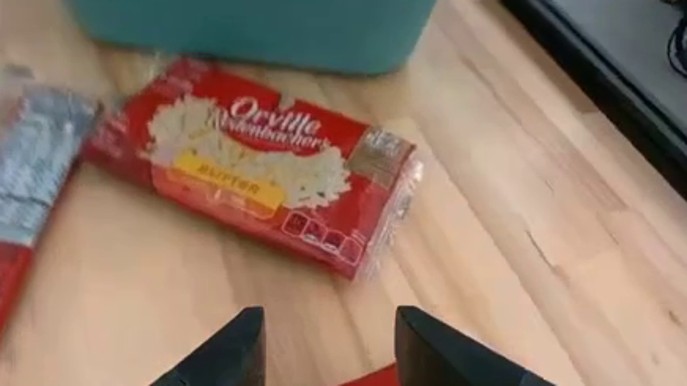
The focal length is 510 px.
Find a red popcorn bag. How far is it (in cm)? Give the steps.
Location: (300, 174)
Endpoints: (126, 101), (398, 218)
Size in pixels = sqrt((398 - 126)^2 + (218 - 101)^2) = 296 px
Physical size: about 17.1 cm
Depth = focal length * physical size / size in pixels = 510 * 17.1 / 296 = 29.5 cm
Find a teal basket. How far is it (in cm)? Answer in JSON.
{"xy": [308, 8], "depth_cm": 29.2}
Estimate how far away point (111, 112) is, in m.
0.31
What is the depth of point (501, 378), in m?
0.07
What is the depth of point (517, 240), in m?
0.28
